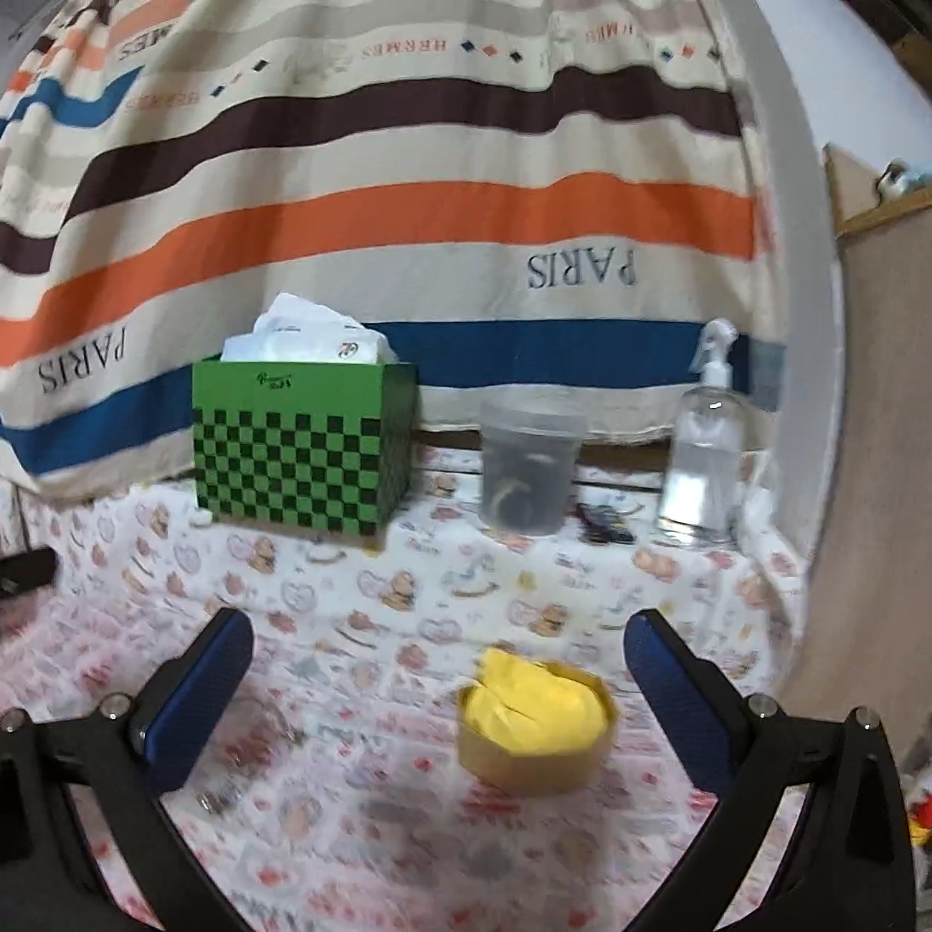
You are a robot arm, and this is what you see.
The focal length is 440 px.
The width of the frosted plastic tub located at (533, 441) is 0.08 m.
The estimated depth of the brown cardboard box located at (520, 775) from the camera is 0.24 m.
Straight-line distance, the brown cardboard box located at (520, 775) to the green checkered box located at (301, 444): 0.29 m.
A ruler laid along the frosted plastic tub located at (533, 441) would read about 0.11 m.
